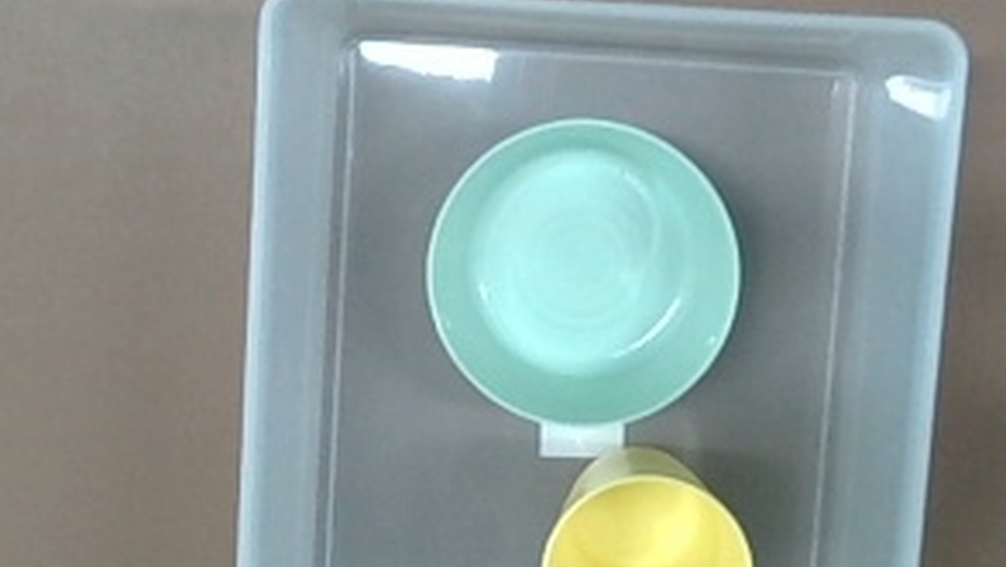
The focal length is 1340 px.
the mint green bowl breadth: 125 mm
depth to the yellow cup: 534 mm
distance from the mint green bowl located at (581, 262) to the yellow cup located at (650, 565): 127 mm
